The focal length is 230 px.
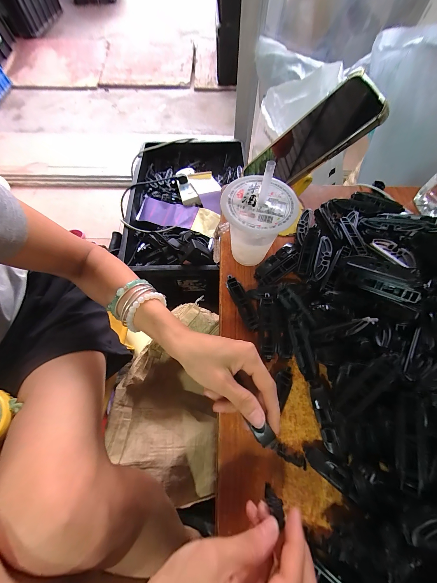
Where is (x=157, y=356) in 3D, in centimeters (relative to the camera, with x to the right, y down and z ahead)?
(-12.9, 13.6, 47.9)

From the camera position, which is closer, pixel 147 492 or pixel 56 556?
pixel 56 556

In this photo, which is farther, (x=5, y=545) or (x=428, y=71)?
(x=428, y=71)

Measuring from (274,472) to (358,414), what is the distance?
0.352ft

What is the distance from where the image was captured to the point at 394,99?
0.603 meters

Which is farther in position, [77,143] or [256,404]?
[77,143]

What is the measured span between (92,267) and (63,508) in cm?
24.0

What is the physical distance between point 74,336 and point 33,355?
2.01 inches

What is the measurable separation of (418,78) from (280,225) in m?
0.710

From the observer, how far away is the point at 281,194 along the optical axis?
264mm

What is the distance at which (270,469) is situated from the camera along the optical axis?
240 millimetres

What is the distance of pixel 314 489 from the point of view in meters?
0.236

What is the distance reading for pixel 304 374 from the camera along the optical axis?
0.271 m

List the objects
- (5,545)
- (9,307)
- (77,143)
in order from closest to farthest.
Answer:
(5,545)
(9,307)
(77,143)

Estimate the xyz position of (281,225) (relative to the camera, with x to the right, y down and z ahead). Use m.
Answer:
(0.068, -0.071, 0.247)

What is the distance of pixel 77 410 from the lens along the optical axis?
10.12 inches

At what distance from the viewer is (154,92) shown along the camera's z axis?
67.22 inches

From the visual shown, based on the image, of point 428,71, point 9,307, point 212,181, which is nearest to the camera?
point 9,307

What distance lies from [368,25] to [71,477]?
1.421m

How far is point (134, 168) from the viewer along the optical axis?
89.6 cm

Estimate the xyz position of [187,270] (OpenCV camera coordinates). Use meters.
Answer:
(-0.092, -0.063, 0.669)

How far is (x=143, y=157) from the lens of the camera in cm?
90.7

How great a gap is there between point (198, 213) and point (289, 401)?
0.668 meters
